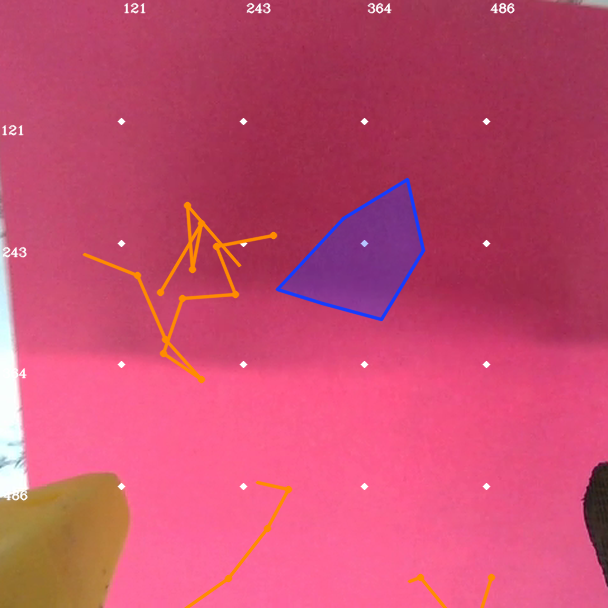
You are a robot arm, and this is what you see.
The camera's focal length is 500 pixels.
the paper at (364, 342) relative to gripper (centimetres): 0 to the right, then 1 up, then 4 forward
